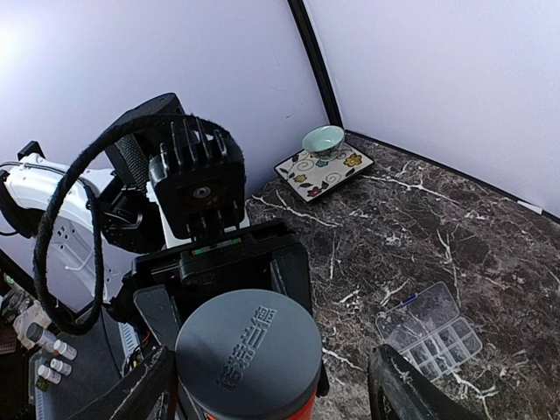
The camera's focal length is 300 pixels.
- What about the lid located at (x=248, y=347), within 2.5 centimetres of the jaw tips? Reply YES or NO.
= YES
